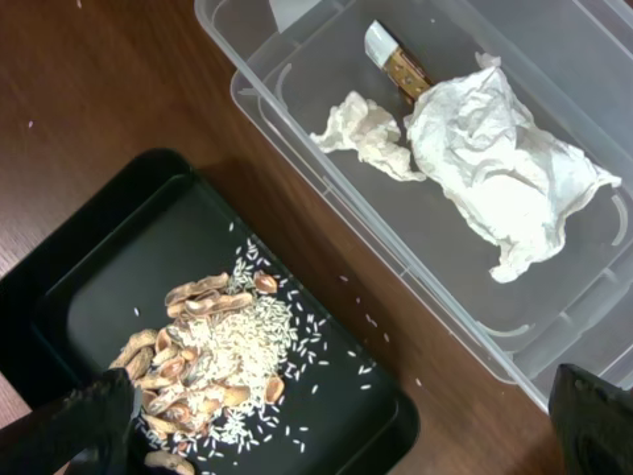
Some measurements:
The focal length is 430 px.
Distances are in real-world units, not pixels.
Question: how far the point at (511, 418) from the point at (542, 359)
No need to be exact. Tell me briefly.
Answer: Best guess: 5 centimeters.

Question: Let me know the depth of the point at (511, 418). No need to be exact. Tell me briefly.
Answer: The point at (511, 418) sits about 31 centimeters away.

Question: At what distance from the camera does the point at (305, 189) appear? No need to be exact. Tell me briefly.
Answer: I'd estimate 34 centimeters.

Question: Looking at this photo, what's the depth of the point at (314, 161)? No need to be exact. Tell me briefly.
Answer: About 34 centimeters from the camera.

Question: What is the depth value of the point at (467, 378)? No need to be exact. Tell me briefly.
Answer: 31 centimeters.

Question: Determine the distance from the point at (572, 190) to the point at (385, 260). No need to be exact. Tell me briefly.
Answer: About 14 centimeters.

